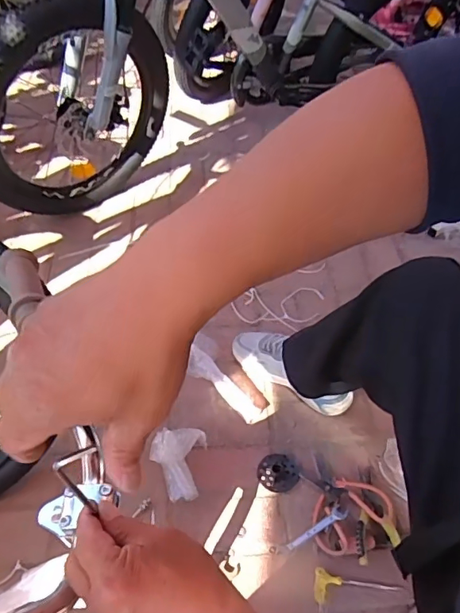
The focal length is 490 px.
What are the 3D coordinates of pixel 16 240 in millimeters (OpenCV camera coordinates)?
(-539, -158, 1266)

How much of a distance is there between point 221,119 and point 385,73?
1541 mm

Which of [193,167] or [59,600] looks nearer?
[59,600]

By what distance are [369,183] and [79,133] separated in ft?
3.352

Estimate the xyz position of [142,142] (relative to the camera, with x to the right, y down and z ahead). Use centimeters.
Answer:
(-23.0, -42.2, 135.8)

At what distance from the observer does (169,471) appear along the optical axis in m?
0.833

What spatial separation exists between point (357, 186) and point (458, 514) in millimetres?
331

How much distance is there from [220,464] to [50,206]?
0.792m

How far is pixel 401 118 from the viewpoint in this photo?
0.272 meters

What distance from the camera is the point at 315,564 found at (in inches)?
30.17

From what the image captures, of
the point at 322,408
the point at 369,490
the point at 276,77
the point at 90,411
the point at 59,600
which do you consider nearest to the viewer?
the point at 90,411

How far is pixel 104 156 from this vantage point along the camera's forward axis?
1286mm

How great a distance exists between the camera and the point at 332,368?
79.7 centimetres

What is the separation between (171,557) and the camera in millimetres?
326

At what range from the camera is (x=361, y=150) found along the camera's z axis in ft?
0.915

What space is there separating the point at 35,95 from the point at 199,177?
71.7 centimetres

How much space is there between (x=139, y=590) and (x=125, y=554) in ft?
0.085

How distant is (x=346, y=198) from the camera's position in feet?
0.930

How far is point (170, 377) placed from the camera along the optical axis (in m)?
0.262

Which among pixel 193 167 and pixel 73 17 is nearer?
pixel 73 17

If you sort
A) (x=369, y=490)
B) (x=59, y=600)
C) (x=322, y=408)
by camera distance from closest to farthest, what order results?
(x=59, y=600), (x=369, y=490), (x=322, y=408)

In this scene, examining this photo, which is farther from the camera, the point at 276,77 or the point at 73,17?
the point at 276,77

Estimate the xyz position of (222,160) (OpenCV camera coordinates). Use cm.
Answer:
(-2.2, -41.8, 150.7)
